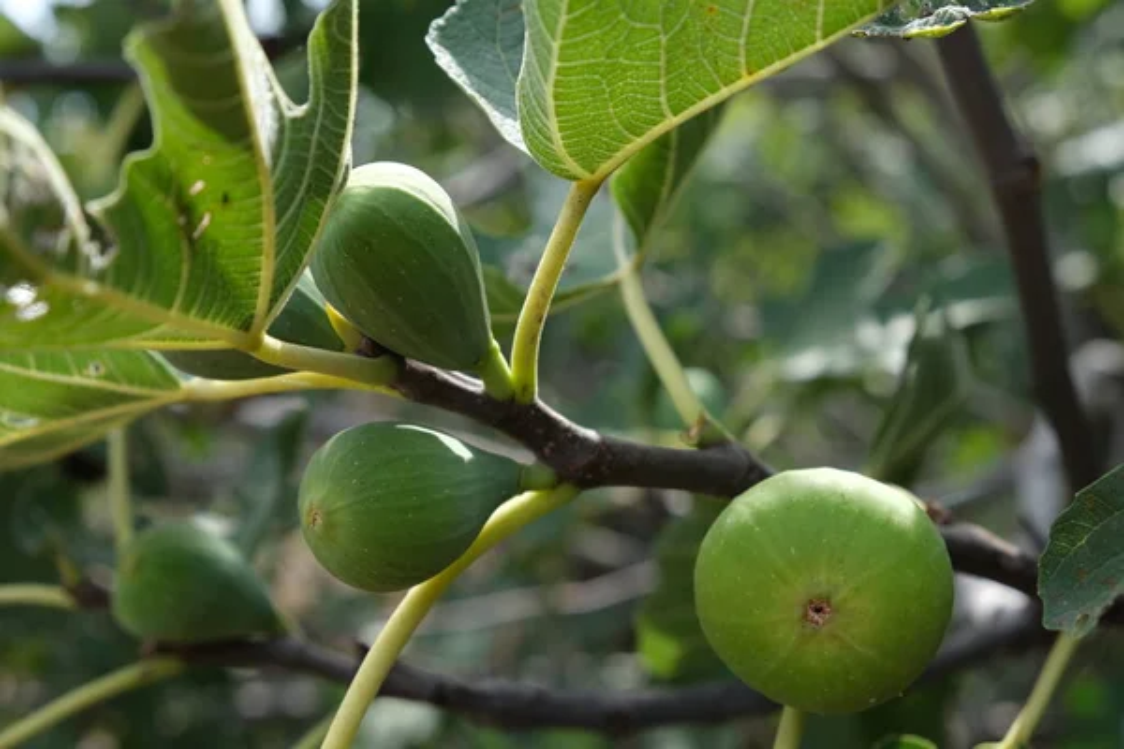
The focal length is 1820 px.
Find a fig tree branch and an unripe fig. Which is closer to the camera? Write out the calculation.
Fig tree branch: at (581, 706), depth ~ 42.8 cm
Unripe fig: at (825, 590), depth ~ 30.3 cm
Depths: 30.3 < 42.8
Answer: unripe fig
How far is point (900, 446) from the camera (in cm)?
42.7
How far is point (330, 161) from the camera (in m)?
0.304
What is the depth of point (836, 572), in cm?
30.4
